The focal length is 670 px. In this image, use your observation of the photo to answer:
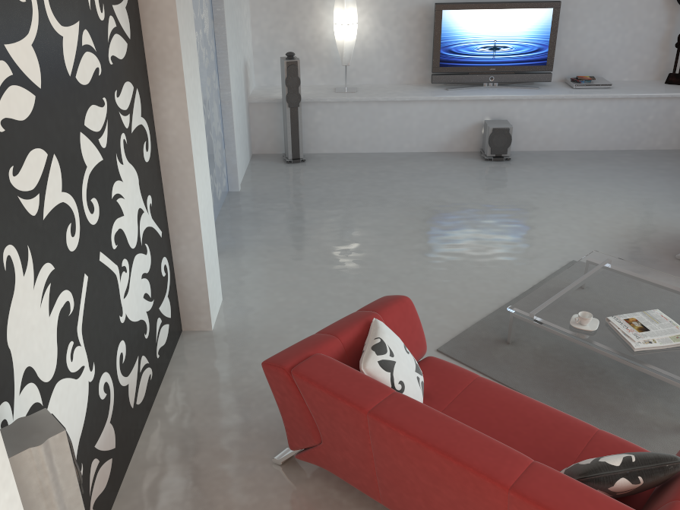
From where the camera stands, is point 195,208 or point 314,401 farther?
point 195,208

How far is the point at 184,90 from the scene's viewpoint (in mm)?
3726

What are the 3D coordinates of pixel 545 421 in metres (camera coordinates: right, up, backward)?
(0.92, -0.74, -3.03)

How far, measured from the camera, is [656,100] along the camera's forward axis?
24.4 feet

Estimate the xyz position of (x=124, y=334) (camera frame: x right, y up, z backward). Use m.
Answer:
(-1.06, -0.39, -3.30)

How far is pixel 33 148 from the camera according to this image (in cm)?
234

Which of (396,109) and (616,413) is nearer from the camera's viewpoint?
(616,413)

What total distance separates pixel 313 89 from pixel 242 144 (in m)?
1.28

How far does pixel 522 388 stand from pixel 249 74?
506cm

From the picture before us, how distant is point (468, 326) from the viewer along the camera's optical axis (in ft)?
14.6

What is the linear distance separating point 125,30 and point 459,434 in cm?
247

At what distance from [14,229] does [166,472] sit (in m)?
1.61

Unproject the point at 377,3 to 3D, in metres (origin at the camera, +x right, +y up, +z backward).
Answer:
(0.43, 2.83, -7.56)

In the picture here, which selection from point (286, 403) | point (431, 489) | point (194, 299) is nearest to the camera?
point (431, 489)

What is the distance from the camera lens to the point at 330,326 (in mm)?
3214

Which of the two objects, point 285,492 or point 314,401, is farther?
point 285,492

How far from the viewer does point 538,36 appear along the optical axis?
7480 mm

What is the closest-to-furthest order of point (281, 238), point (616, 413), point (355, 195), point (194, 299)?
point (616, 413), point (194, 299), point (281, 238), point (355, 195)

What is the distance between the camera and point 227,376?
13.1ft

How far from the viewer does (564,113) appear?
750 cm

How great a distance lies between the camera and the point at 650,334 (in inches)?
149

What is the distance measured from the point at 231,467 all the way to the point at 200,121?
2040mm

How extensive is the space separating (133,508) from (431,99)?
552cm
